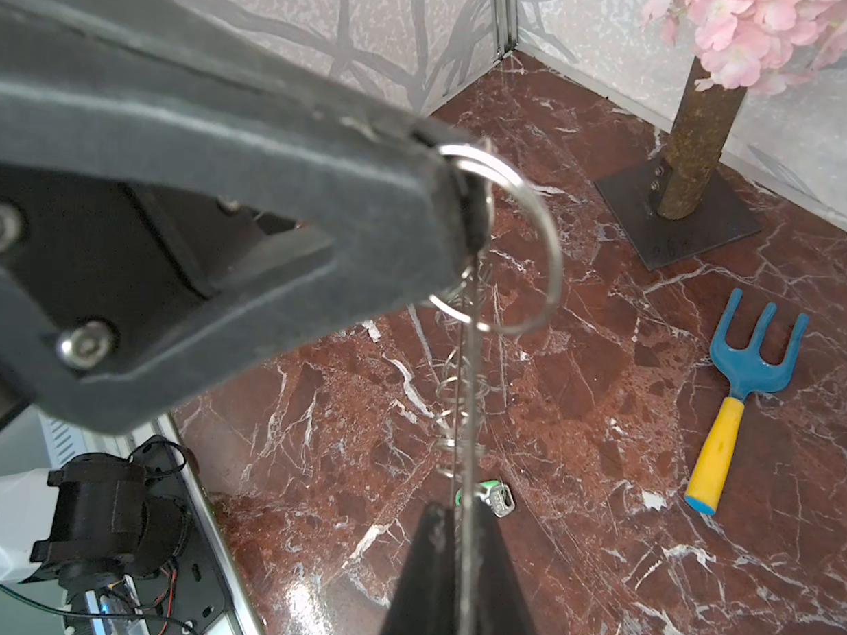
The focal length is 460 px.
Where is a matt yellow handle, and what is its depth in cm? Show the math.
Location: (718, 452)
Edges: (697, 510), (735, 399)
Apparent size = √((735 − 697)² + (510 − 399)²) = 117 px
True size ≈ 10.2 cm
Distance from the camera = focal length × true size ÷ apparent size = 460 × 10.2 ÷ 117 = 40.1 cm
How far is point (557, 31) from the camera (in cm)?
74.2
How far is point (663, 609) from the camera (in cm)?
38.5
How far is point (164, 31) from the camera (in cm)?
6.3
